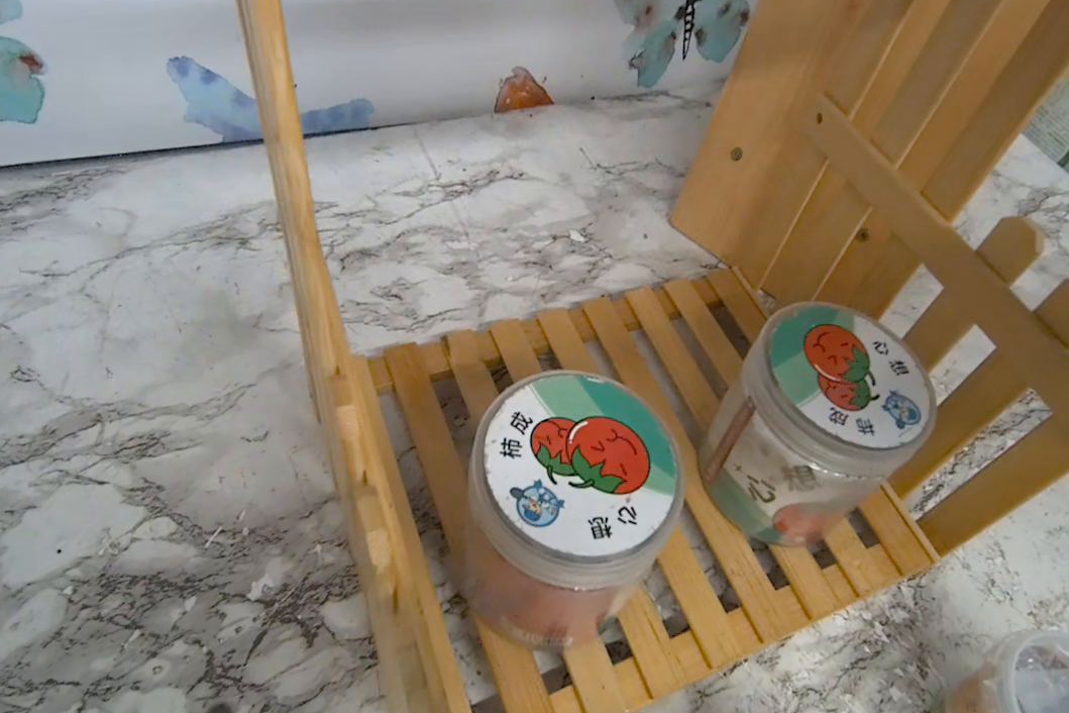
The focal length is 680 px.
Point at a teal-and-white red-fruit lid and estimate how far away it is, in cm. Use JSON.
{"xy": [577, 450], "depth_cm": 26.2}
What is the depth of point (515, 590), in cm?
25.9
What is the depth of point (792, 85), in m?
0.404
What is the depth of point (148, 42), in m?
0.439
